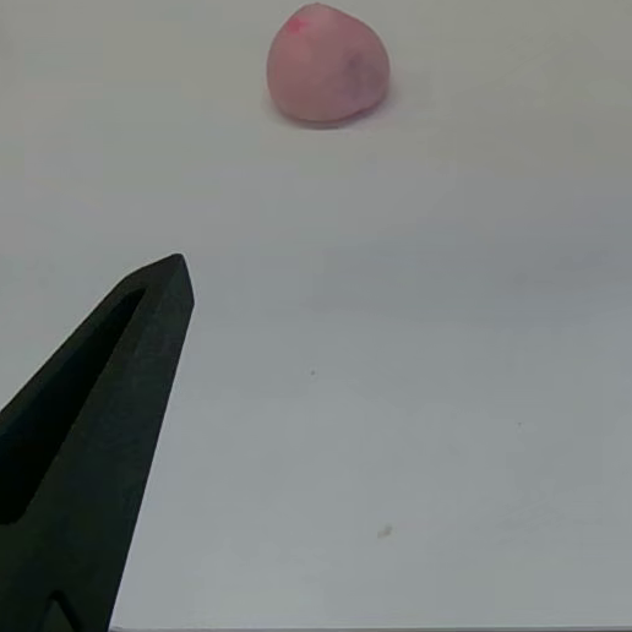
[INFO] the peach seen at (328, 63) width, estimated: 0.065m
